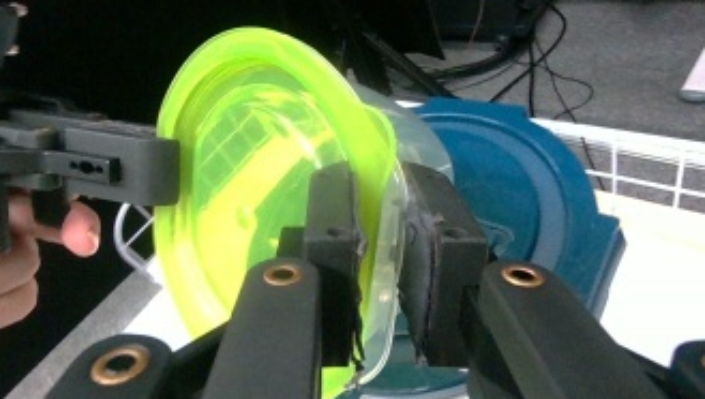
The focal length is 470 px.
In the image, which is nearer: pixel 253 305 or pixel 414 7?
pixel 253 305

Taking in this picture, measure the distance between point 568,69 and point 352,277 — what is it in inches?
65.80

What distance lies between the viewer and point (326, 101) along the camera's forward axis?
4.66 inches

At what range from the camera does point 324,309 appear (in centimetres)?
7.9

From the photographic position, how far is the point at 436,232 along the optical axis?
0.260 feet

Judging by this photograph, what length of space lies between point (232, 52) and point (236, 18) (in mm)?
1303

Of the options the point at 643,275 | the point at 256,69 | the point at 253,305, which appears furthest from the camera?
the point at 643,275

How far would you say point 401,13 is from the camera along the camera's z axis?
1.552 meters

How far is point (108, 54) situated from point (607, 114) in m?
1.343

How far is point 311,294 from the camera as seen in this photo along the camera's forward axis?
2.64 inches

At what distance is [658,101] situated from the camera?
1.316m

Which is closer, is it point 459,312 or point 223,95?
point 459,312

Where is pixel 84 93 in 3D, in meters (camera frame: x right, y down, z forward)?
(-0.629, -0.249, 1.050)

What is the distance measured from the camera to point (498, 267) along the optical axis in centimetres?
7.6

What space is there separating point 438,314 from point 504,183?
0.126 m

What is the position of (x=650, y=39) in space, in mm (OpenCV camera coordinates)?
(934, -503, 1484)

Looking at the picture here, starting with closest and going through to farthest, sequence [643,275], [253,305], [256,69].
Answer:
1. [253,305]
2. [256,69]
3. [643,275]

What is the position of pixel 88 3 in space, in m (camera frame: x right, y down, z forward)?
(-0.600, -0.446, 1.008)

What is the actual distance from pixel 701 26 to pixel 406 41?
895 mm

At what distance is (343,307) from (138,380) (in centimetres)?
3.4

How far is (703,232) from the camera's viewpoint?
0.418 m

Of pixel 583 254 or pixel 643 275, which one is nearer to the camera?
pixel 583 254

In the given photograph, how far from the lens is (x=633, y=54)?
4.822 feet
